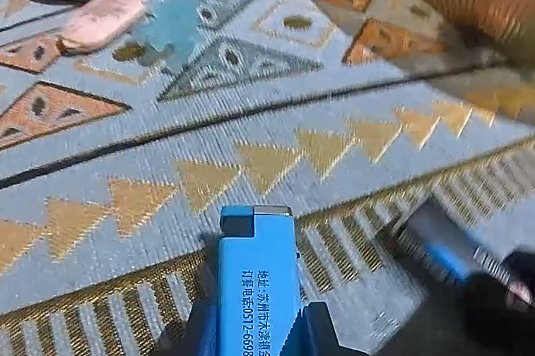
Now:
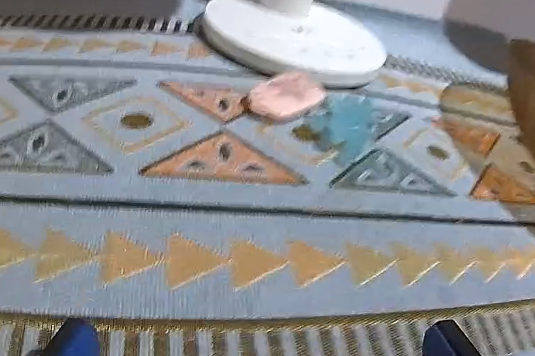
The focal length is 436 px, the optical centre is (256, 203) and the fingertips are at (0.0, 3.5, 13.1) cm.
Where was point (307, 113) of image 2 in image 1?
[130, 28]
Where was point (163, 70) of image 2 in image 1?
out of view
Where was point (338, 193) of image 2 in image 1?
[170, 106]
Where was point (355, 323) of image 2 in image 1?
[195, 262]
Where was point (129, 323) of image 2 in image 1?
out of view
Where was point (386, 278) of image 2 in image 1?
[233, 193]
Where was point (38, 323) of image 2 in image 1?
out of view
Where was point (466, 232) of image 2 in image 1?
[341, 107]
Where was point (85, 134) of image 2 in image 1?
out of view
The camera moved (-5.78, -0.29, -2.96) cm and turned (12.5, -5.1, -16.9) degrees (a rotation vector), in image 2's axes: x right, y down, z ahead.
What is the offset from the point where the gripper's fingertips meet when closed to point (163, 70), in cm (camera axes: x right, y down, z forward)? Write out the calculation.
In image 1: out of view, so can't triangulate
Depth ≈ 27.9 cm
Right of the camera ≈ -6.3 cm
Down from the camera ≈ -8.9 cm
From the fingertips = (right, down, depth) − fingertips = (-6.3, -8.9, 27.9) − (0.0, 3.5, 13.1) = (-6.3, -12.4, 14.8) cm
Would closing now pinch that exact spot? no
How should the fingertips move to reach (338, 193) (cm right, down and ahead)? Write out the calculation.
In image 1: (170, 106)
Lens distortion: small
With the camera's turn undone = (170, 106) rotated by (-12.5, 5.1, 16.9) degrees = (228, 188)
Disparity in x = 228 − 338 = -110 px
Pixels from centre = 228 − 256 = -28 px
Depth = (focal length × move right − pixels from centre × move ahead) ÷ disparity = (436 × (-5.78) − (-28) × (-2.96)) ÷ (-110) = (-2520.08 − 82.88) ÷ (-110) = -2602.96 ÷ (-110) = 23.7 cm
Right of the camera = (x − centre x) × depth ÷ focal length = (338 − 256) × 23.7 ÷ 436 = 4.5 cm
Down from the camera = (y − centre y) × depth ÷ focal length = (193 − 203) × 23.7 ÷ 436 = -0.5 cm
From the fingertips = (right, down, depth) − fingertips = (4.5, -0.5, 23.7) − (0.0, 3.5, 13.1) = (4.5, -4.0, 10.6) cm
Would closing now pinch that exact spot? no
